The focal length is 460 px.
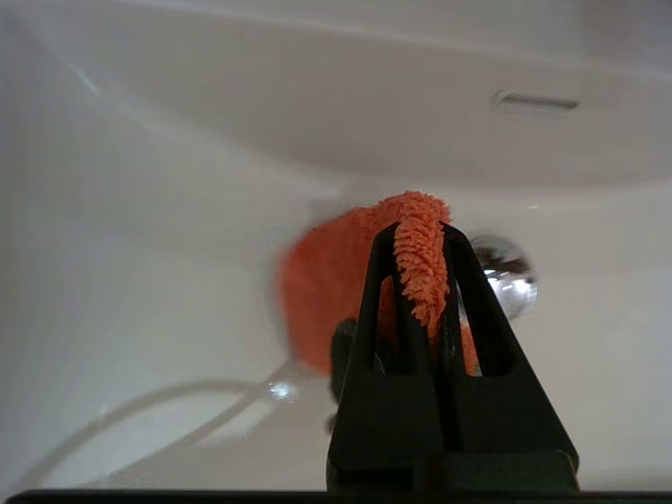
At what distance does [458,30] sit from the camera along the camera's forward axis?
0.263 meters

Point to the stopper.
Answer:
(509, 276)

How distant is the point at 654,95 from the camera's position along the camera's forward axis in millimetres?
302

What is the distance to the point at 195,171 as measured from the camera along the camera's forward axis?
30.2cm

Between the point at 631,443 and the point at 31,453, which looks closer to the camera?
the point at 31,453

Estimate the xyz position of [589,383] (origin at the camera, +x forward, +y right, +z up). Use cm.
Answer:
(34.2, 20.1, -10.5)

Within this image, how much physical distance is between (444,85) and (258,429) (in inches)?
9.59

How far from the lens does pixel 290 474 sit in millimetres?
283

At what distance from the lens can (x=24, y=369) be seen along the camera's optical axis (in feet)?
0.677

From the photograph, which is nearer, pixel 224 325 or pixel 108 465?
pixel 108 465

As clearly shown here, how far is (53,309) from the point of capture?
22.5 cm

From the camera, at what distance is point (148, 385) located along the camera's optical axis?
0.262m

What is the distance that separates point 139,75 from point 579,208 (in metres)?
0.345

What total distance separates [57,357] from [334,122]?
0.201 metres

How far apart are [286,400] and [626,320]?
0.284 metres

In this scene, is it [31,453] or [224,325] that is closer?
[31,453]

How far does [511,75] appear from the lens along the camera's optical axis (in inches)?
10.93

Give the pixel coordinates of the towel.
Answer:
(421, 260)

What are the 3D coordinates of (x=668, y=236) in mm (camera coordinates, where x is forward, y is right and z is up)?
(375, 294, 14)
